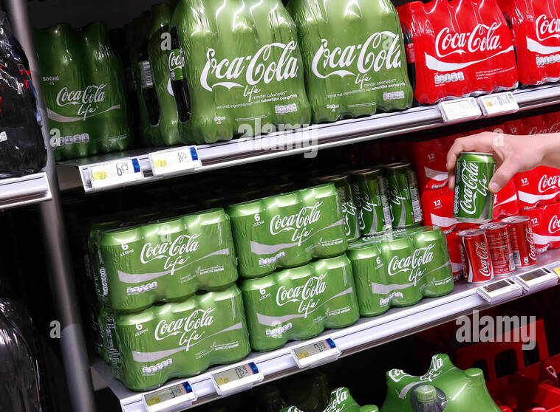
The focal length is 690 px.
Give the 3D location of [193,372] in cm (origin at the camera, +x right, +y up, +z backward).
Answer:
(-22, -43, -180)

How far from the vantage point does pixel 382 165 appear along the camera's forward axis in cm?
223

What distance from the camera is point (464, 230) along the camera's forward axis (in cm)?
222

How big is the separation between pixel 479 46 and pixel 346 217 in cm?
69

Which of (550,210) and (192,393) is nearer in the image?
(192,393)

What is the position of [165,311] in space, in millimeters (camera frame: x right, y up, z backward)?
(-290, -267, -1757)

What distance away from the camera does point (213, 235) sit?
70.9 inches

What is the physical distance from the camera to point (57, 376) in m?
2.34

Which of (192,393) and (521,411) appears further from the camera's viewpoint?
(521,411)

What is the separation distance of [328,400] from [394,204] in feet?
2.16

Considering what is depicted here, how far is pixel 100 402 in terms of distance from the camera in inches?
96.2

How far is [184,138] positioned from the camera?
1.83m

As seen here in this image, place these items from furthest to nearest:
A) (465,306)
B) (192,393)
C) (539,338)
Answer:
(539,338) → (465,306) → (192,393)

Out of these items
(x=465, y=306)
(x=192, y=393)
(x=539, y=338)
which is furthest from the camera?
(x=539, y=338)

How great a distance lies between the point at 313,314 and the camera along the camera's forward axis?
194 centimetres

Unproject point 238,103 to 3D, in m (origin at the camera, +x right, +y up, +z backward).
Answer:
(-0.11, 0.27, -1.81)

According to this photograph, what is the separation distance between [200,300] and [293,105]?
1.92 feet

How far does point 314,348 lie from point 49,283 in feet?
2.41

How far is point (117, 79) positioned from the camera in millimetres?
1936

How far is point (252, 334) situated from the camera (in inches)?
74.7

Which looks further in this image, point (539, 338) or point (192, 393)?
point (539, 338)

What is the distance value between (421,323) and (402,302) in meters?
0.09

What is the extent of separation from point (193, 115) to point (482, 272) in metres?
1.07
